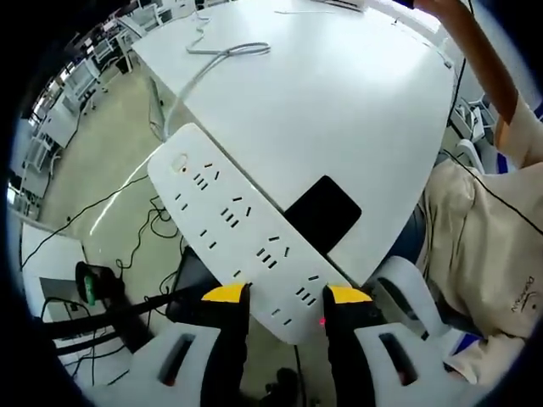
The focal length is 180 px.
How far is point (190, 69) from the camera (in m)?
0.203
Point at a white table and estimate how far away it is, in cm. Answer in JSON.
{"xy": [356, 102], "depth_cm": 19.3}
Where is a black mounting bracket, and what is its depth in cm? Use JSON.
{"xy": [322, 212], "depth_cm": 15.0}
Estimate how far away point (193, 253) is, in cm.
78.3
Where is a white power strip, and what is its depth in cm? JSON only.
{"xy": [237, 229], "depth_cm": 13.1}
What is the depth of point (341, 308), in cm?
7.4
